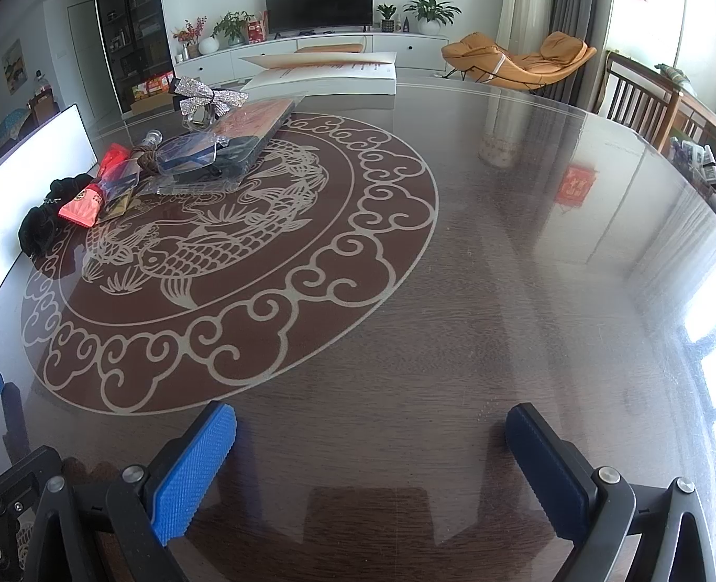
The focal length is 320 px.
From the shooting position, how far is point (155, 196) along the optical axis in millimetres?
224

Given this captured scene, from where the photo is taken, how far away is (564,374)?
119 millimetres

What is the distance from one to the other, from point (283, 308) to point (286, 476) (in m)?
0.07

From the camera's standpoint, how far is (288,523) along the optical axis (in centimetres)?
8.8

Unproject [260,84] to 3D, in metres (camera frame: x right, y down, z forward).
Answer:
(-0.131, -0.276, 0.353)

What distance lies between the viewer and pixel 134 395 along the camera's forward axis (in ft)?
0.38

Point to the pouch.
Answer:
[40,220]

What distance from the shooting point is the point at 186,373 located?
12.4 cm

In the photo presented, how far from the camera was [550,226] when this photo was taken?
184 mm

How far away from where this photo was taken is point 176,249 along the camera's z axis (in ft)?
0.58

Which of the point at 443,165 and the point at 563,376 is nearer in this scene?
the point at 563,376

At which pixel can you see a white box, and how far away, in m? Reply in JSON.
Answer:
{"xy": [321, 75], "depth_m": 0.350}

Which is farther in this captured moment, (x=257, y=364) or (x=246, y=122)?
(x=246, y=122)

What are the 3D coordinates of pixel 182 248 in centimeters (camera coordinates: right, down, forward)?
(-10.8, -2.7, 17.7)

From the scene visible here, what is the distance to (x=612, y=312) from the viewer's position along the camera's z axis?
0.14 metres

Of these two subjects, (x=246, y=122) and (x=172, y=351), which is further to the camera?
(x=246, y=122)

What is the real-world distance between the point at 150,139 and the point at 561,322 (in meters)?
0.40

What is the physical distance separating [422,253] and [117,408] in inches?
6.77

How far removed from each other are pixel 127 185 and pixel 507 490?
0.34 meters
